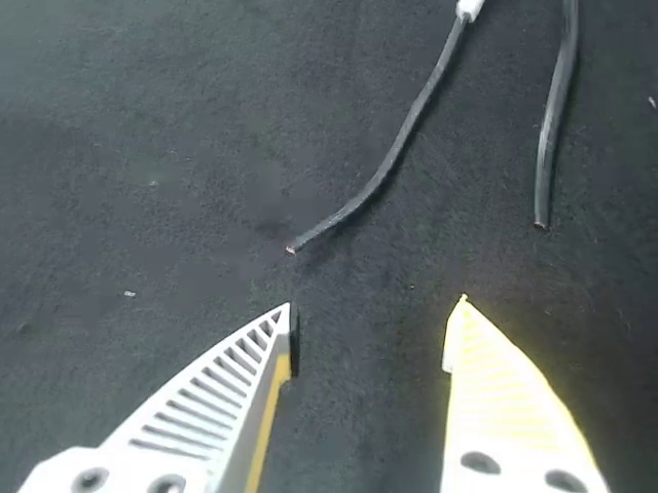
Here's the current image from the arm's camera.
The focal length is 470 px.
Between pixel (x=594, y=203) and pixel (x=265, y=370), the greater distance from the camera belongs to pixel (x=594, y=203).
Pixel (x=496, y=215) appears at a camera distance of 17.7 centimeters.
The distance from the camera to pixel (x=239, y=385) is 9.7 centimeters.
